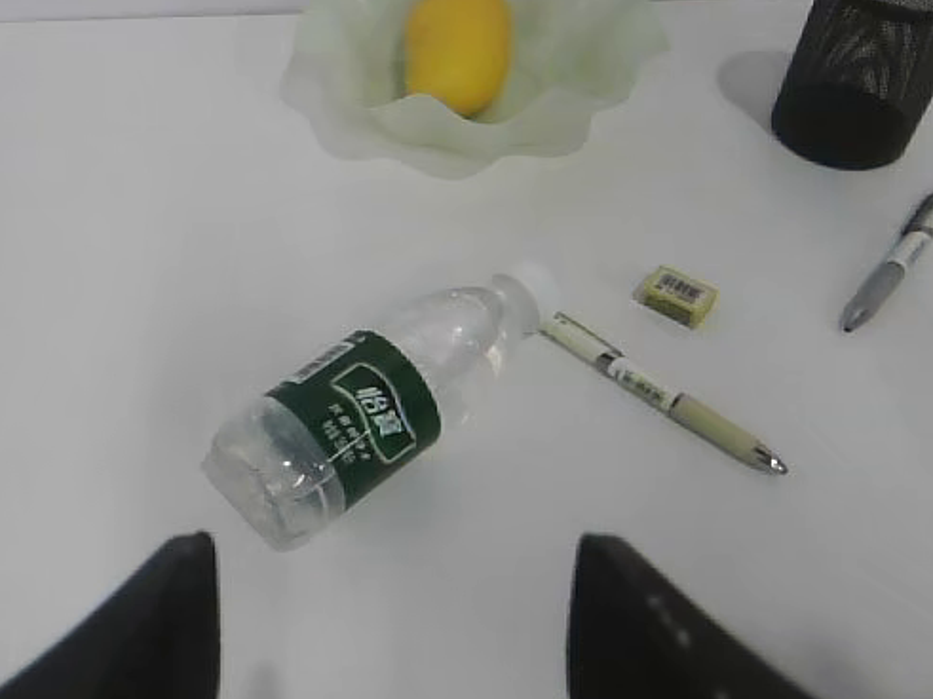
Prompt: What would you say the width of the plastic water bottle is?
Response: To fit around the plastic water bottle, the fingers should spread 5.5cm.

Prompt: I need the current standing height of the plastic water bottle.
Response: As it sits, the plastic water bottle is 5.8cm tall.

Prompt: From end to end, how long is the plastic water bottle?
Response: The overall length of the plastic water bottle works out to 17.6cm.

